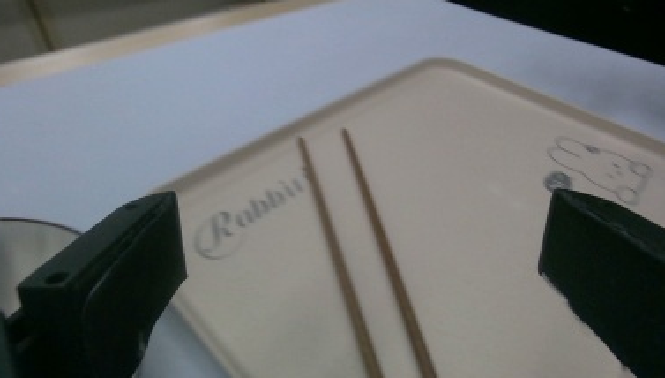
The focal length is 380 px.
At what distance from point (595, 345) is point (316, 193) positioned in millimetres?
179

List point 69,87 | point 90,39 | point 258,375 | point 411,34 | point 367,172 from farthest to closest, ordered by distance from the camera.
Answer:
point 90,39, point 411,34, point 69,87, point 367,172, point 258,375

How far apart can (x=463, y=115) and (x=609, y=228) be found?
0.304 m

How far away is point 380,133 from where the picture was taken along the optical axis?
12.85 inches

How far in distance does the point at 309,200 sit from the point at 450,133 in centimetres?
15.1

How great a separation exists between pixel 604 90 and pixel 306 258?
15.78 inches

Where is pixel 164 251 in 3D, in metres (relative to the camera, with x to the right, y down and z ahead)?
(-0.035, 0.013, 0.080)

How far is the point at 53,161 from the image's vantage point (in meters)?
0.271

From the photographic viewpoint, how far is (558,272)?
0.087m

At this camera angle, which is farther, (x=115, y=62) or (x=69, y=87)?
(x=115, y=62)

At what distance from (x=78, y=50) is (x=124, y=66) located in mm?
158

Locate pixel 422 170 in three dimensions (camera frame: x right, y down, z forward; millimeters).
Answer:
(69, -14, 295)

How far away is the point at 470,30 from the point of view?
0.526 m

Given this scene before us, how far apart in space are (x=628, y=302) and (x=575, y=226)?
0.055 feet

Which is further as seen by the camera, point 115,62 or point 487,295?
point 115,62

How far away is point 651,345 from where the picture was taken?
6.7cm

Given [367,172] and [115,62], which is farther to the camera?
[115,62]

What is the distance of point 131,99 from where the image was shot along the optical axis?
0.339m

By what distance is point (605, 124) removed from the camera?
35.4cm

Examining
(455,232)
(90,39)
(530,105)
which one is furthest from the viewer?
(90,39)

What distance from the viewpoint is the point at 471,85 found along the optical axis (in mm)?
404

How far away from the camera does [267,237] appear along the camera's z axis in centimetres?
23.5

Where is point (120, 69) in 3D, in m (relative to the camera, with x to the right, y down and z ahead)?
(-0.215, -0.121, 0.378)
